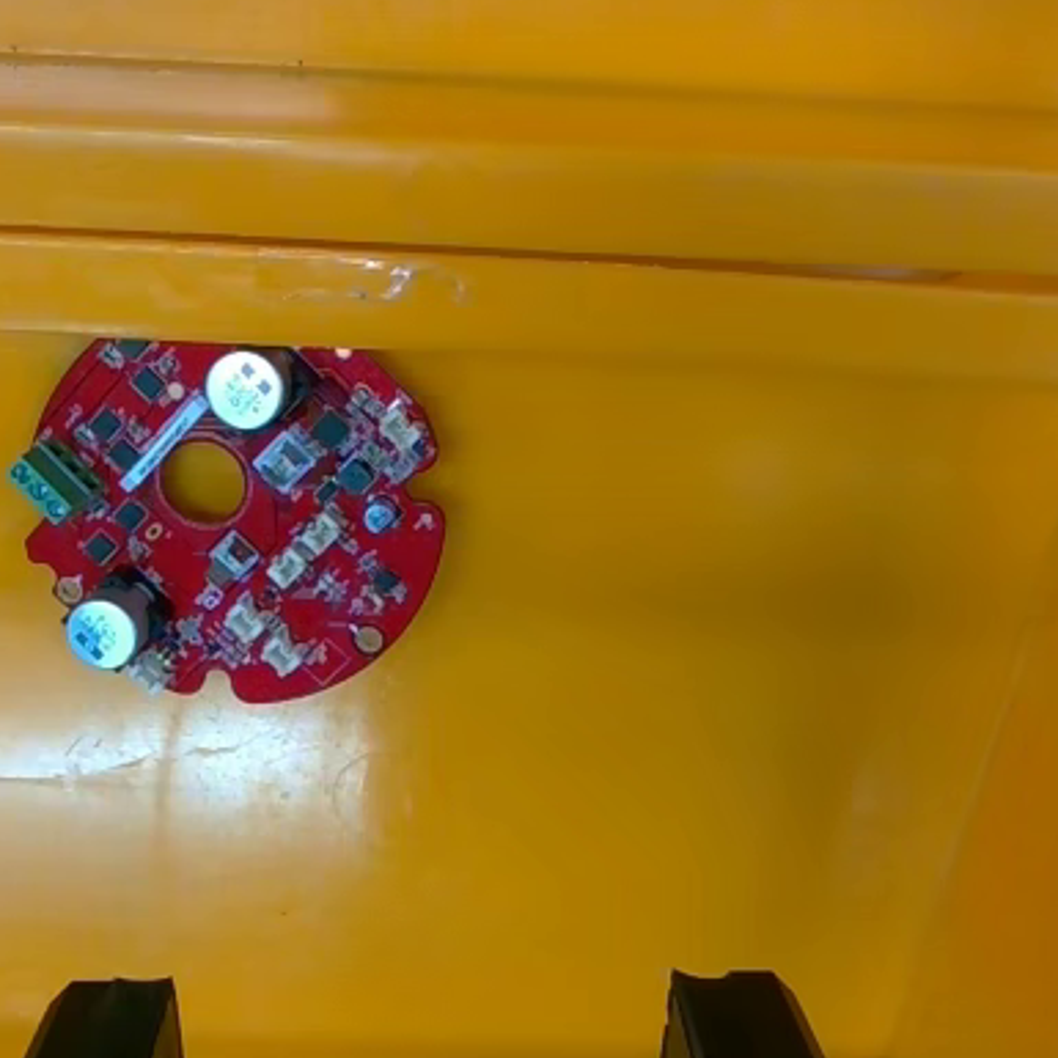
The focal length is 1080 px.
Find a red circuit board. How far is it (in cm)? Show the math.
Position in the image: (311, 592)
Edges: (74, 515), (444, 533)
Size in pixels = sqrt((444 - 74)**2 + (533 - 515)**2) = 370 px
Actual size ~ 8.1 cm
Distance = focal length * actual size / size in pixels = 1080 * 8.1 / 370 = 23.6 cm
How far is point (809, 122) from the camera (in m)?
0.20
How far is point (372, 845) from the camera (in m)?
0.28
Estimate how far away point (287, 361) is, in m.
0.21
